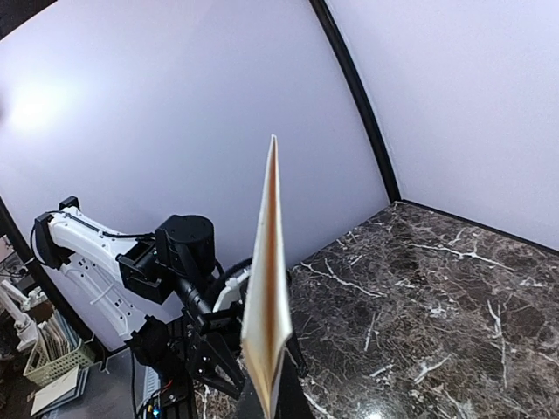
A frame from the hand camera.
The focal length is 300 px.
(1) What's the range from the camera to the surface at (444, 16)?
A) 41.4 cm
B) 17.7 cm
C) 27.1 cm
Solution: A) 41.4 cm
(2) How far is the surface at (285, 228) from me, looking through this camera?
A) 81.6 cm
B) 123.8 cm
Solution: A) 81.6 cm
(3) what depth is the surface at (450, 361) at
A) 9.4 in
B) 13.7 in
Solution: B) 13.7 in
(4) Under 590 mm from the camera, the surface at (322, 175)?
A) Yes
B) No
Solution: B) No
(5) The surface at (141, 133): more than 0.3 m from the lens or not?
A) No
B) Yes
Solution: B) Yes
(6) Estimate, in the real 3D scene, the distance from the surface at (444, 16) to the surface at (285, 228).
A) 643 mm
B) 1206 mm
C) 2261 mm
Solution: A) 643 mm
